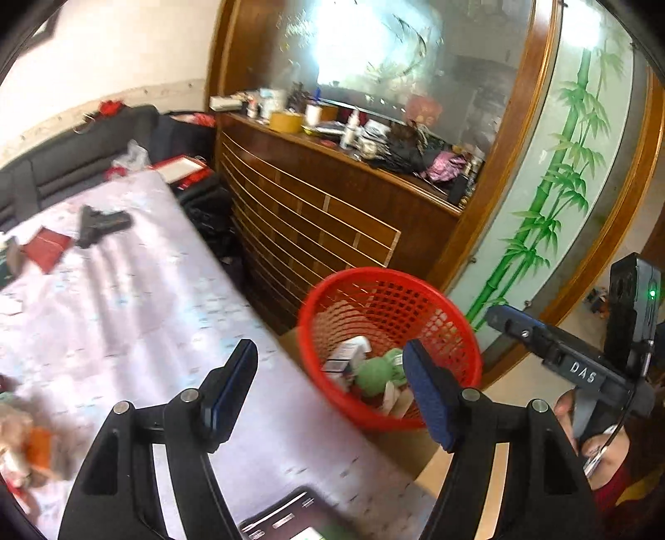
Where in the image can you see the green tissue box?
I don't see the green tissue box anywhere in the frame.
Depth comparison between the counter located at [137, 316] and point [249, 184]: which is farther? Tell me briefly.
Farther: point [249, 184]
